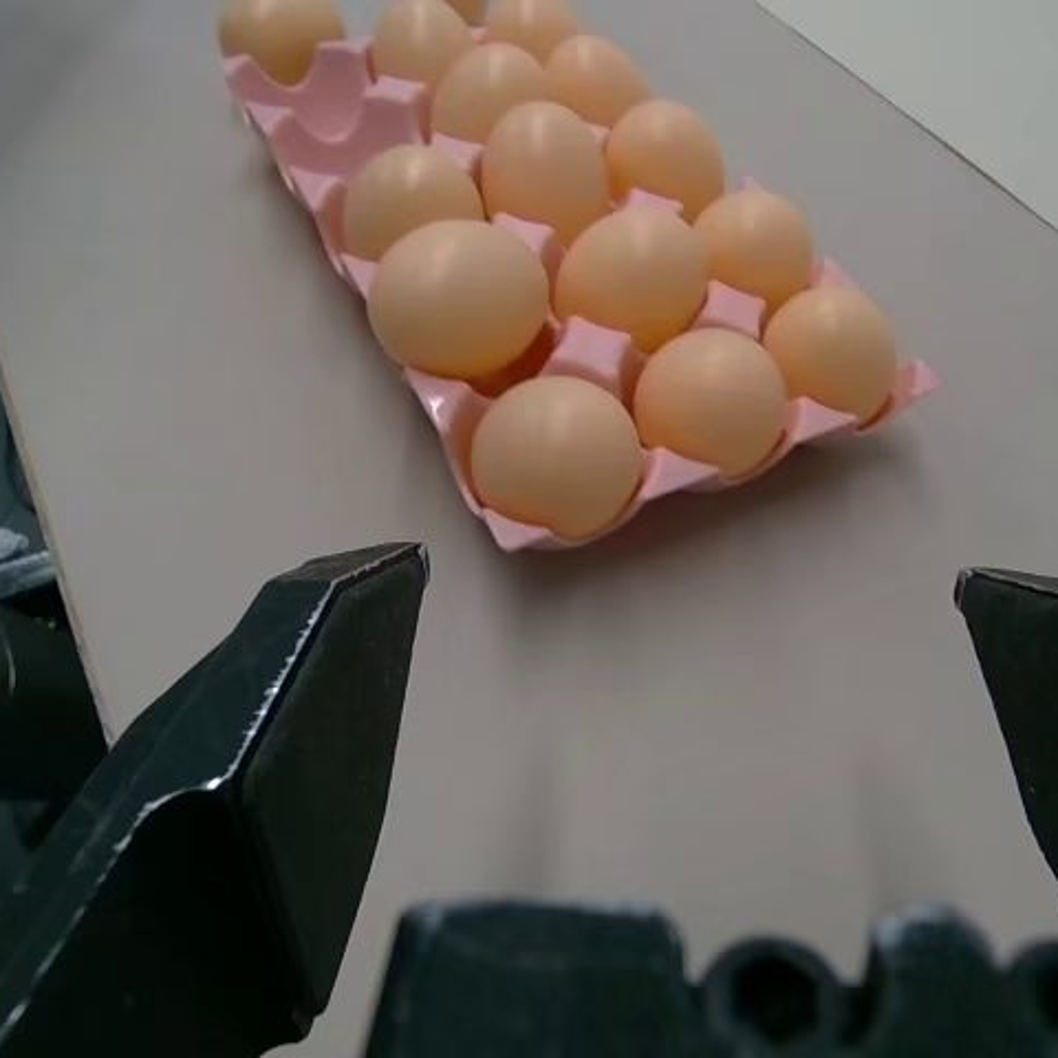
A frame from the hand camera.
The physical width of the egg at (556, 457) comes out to 4 centimetres.
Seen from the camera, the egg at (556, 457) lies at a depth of 20 centimetres.
